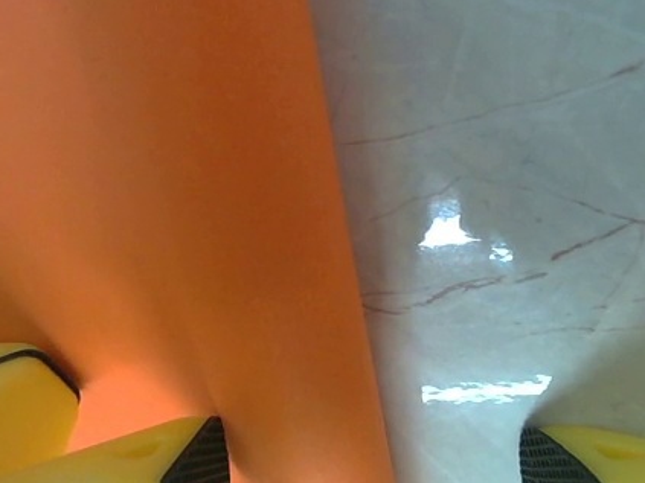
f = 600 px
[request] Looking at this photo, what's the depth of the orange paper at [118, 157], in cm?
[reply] ~7.8 cm
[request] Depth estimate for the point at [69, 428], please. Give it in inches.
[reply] ~4.5 in
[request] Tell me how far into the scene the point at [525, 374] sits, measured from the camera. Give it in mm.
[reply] ~81 mm
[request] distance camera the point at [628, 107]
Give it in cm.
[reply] ~5.6 cm
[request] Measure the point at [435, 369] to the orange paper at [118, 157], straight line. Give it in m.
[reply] ~0.052 m
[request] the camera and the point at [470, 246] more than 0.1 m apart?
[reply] no
